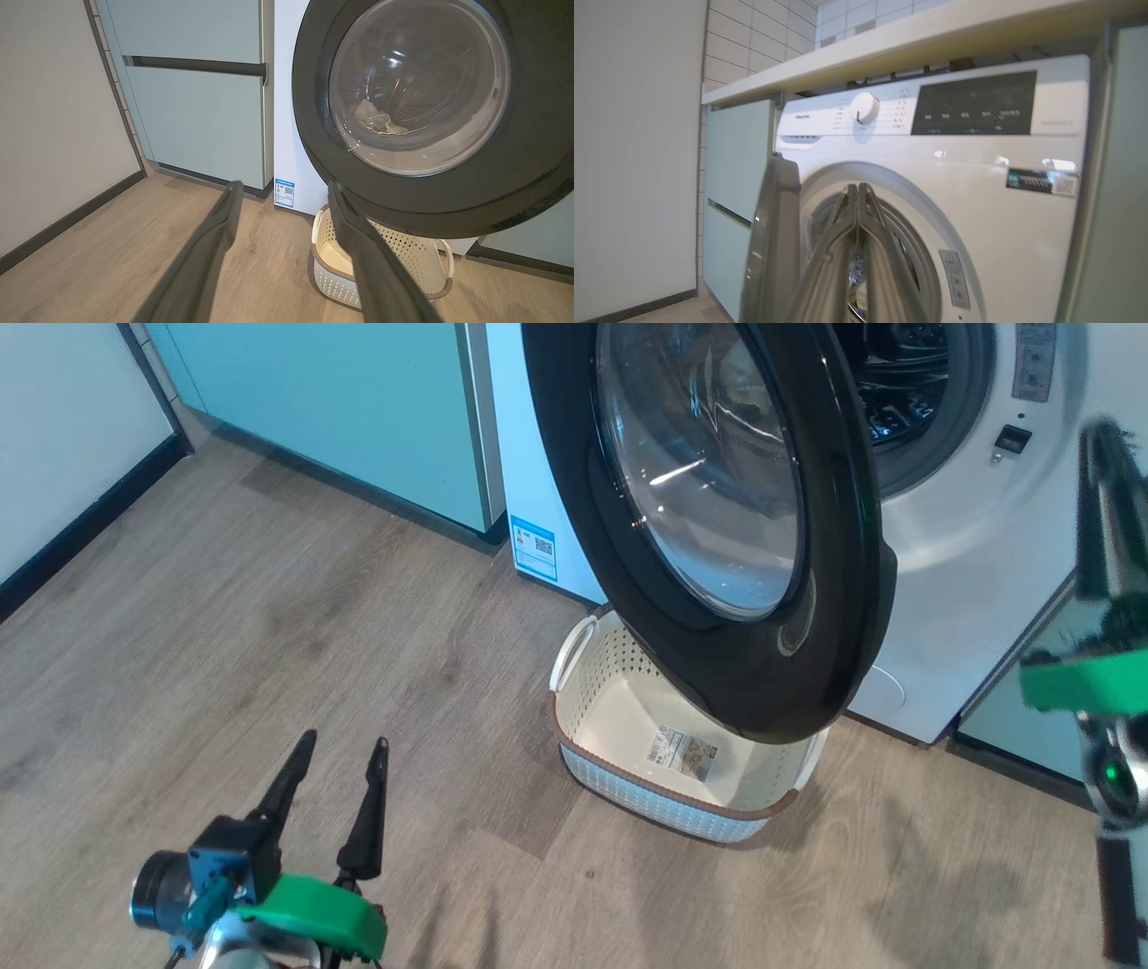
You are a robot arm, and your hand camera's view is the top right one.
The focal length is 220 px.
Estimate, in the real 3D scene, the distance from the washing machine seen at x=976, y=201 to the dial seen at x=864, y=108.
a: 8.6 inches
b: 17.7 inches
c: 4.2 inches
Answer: a
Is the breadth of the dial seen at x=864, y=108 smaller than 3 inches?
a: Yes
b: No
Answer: a
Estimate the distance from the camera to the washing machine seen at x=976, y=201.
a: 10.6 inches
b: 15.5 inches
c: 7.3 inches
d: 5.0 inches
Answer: a
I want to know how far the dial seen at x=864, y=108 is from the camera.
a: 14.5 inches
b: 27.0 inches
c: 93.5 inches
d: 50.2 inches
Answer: a
